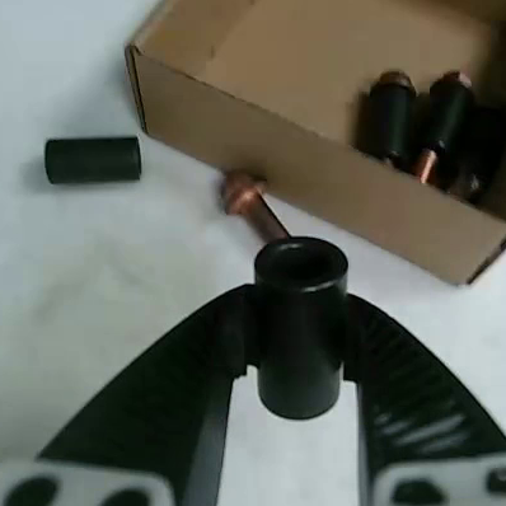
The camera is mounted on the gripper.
What's the 3D distance the spare sleeve @ x=92, y=160 to the upright sleeve @ x=301, y=365? Give it in centimeters.
Answer:
14 cm
is the upright sleeve @ x=301, y=365 over 4 cm wide
Write 1 for yes and 0 for no.
Answer:
0
Width of the spare sleeve @ x=92, y=160 please. Give it in centimeters.
Answer:
2 cm
Okay, the cardboard box versus the upright sleeve @ x=301, y=365: which one's closer to the camera?
Answer:
the upright sleeve
Quick question, how long is the upright sleeve @ x=301, y=365? Give it in centimeters.
Answer:
4 cm
